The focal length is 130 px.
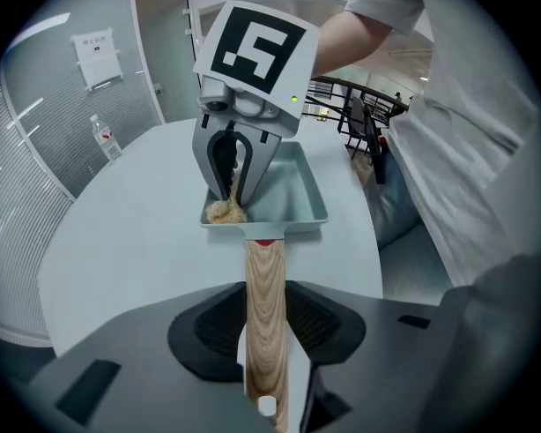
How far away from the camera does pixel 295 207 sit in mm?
204

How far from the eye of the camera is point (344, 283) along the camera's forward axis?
143 millimetres

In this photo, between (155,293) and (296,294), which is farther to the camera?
(155,293)

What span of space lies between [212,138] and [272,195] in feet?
0.41

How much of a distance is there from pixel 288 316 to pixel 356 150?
2.12 meters

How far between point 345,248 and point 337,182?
14.3 cm

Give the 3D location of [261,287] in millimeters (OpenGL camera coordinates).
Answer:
(-7, -59, -101)

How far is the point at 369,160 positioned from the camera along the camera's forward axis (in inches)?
63.73

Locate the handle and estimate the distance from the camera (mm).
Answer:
[265, 291], 99 mm

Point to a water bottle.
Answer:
[104, 137]

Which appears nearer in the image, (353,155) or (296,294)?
(296,294)

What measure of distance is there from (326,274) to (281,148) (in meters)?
0.24

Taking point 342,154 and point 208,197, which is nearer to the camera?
point 208,197

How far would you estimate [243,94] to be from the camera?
0.286 feet

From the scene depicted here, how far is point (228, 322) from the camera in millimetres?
68

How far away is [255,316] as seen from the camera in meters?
0.09

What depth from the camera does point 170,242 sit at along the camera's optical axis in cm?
16.8

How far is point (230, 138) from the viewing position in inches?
6.13

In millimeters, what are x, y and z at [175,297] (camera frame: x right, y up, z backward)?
(-116, -100, -125)
